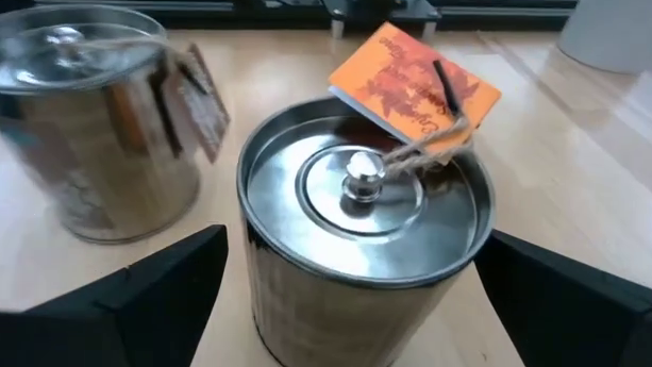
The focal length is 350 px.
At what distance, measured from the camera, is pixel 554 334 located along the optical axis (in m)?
0.076

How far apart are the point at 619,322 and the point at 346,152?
0.248 feet

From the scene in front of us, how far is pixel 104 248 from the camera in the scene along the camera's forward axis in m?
0.175

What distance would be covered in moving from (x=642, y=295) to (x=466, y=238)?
0.036 m

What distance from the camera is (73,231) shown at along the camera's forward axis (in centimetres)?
17.6

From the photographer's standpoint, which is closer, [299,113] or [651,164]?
[299,113]

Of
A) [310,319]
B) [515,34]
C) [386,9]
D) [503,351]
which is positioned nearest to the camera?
[310,319]

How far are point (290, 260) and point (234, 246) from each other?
0.355 feet

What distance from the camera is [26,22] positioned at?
0.143m

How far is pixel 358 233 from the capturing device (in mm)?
91

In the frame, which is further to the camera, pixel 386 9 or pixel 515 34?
pixel 515 34

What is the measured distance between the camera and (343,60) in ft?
1.101

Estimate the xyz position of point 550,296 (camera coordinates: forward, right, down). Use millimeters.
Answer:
(77, 50, 25)

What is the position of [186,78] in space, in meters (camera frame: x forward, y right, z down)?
(0.152, -0.062, -0.047)

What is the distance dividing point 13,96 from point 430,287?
0.482 ft

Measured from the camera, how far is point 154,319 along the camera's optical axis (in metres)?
0.068

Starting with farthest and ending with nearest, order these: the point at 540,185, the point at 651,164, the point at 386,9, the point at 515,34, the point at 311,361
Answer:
1. the point at 515,34
2. the point at 386,9
3. the point at 651,164
4. the point at 540,185
5. the point at 311,361

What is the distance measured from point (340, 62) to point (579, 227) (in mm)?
234

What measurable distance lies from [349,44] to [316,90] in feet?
0.328

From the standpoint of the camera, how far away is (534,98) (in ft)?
1.046

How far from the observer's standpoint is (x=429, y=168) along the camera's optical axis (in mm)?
107

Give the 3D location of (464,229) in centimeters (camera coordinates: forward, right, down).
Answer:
(9.6, 3.8, 1.3)

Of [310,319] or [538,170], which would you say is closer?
[310,319]
